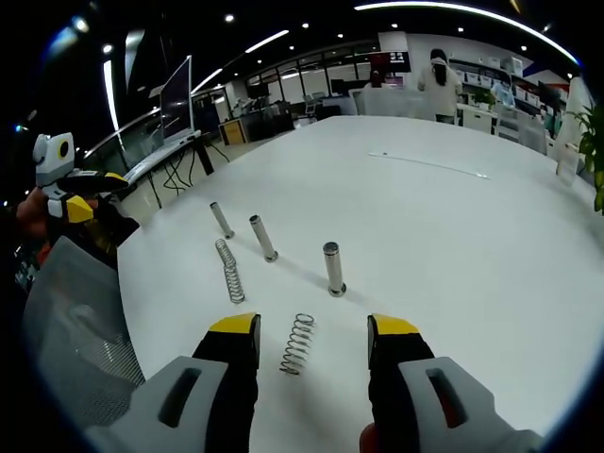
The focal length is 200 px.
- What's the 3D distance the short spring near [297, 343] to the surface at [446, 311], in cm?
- 13.3 cm
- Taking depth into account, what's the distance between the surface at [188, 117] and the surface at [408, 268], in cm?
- 59.8 cm
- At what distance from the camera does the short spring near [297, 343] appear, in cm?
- 14.8 cm
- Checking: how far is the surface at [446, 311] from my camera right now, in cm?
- 13.6 cm
